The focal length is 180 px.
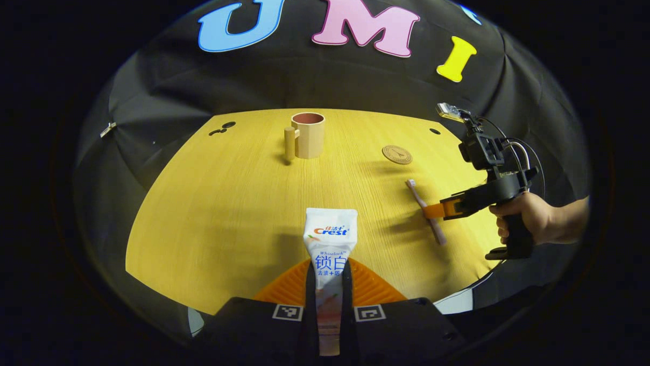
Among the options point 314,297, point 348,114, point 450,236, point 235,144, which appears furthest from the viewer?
point 348,114

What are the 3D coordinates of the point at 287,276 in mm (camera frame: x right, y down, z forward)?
(-28, 77, 106)

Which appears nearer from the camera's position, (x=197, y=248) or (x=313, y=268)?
(x=313, y=268)

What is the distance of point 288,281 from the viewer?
100 mm

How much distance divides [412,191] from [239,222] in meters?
0.37

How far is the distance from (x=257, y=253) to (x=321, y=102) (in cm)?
61.7

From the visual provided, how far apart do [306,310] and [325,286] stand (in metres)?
0.04

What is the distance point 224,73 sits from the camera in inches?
16.41

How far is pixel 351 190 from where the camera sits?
0.35 metres

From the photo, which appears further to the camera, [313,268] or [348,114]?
[348,114]

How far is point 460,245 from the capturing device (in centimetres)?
25.0

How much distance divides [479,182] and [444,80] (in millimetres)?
494

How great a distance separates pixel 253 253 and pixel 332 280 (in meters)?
0.18

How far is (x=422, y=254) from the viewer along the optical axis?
24.5cm

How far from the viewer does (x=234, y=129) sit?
51.4 cm

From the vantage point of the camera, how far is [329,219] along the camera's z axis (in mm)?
148

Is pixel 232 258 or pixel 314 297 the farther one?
pixel 232 258

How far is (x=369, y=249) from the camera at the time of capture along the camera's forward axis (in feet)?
0.84

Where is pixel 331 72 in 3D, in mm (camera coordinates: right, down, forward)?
(17, -437, 488)

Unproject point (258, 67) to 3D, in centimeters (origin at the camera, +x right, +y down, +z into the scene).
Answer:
(-23.4, -45.1, 43.3)

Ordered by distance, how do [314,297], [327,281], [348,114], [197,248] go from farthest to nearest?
[348,114] > [197,248] > [327,281] > [314,297]

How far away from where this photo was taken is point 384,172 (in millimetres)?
398

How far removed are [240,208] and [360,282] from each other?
27.3cm
